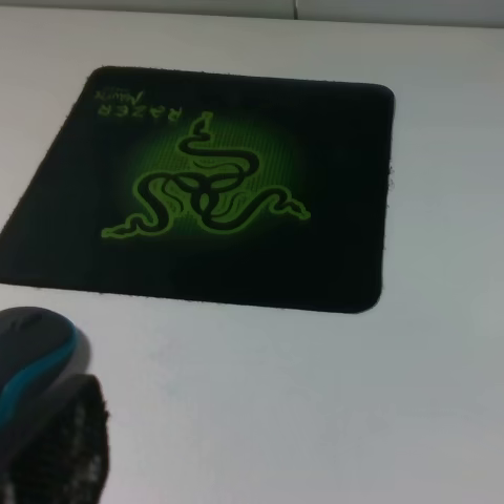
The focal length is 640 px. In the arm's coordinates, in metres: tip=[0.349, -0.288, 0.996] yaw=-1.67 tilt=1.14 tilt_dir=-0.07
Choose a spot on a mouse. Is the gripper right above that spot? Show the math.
Mouse: at (35, 340)
Spot straight below the gripper: below the picture
Gap right in the picture ≈ -0.182 m
Gap up in the picture ≈ 0.164 m
Picture right, in the arm's axes = (cos(yaw), sin(yaw)) = (cos(-1.67), sin(-1.67)) = (-0.099, -0.995)
Picture up, in the arm's axes = (-sin(yaw), cos(yaw)) = (0.995, -0.099)
Move = gap right × picture right + gap up × picture up = -0.182 × (-0.099, -0.995) + 0.164 × (0.995, -0.099) = (0.181, 0.165) m
Target = tip + move = (0.349, -0.288) + (0.181, 0.165) = (0.530, -0.123) m
Length of the move = √(0.181² + 0.165²) = 0.245 m
Lined up (within 0.02 m)? 0.245 ≥ 0.02, so no
